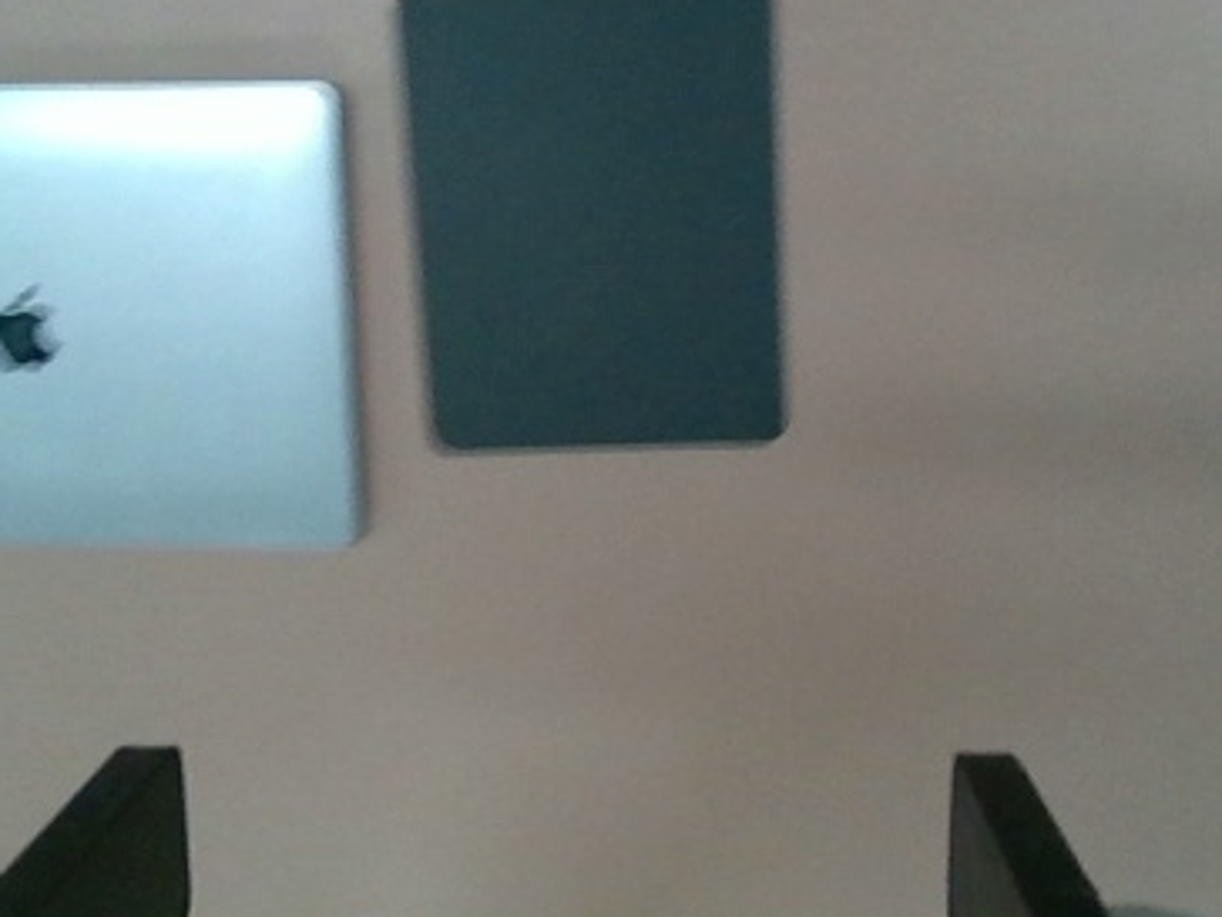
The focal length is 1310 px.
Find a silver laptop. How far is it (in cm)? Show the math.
Pixel: (1, 314)
Edge pixels: (10, 89), (16, 542)
Span in the image = sqrt((16 - 10)^2 + (542 - 89)^2) = 453 px
Real span: about 21.4 cm
Depth = focal length * real span / span in the image = 1310 * 21.4 / 453 = 61.9 cm
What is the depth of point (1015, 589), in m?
0.61
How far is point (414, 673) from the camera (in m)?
0.63
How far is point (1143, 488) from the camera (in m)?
0.59
